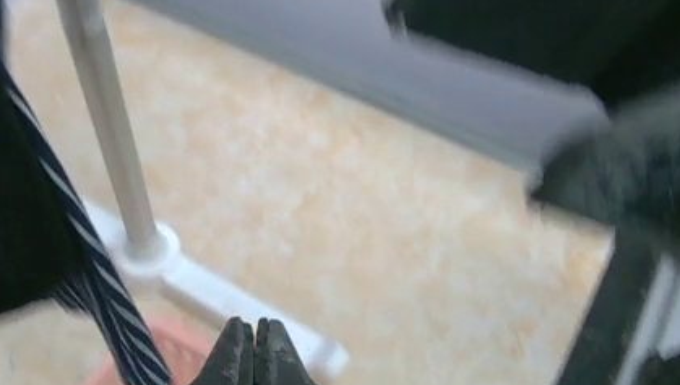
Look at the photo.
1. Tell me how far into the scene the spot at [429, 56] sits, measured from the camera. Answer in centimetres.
76.9 centimetres
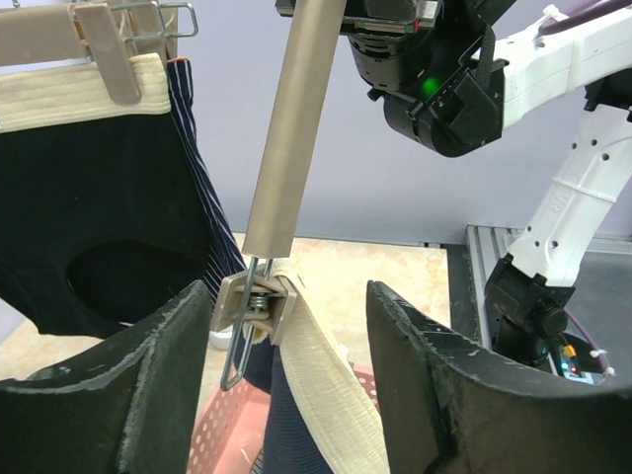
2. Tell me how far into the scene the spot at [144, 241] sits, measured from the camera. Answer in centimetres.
31.0 centimetres
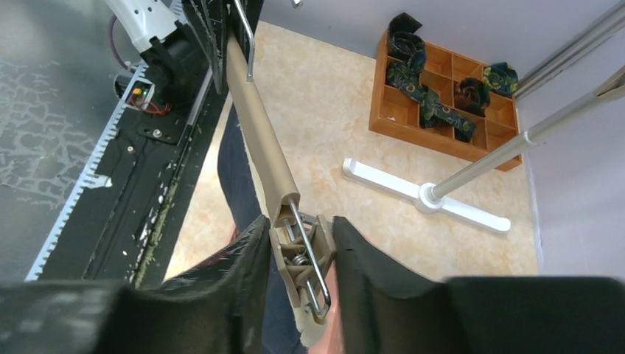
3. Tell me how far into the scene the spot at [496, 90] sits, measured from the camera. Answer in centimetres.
75.8 centimetres
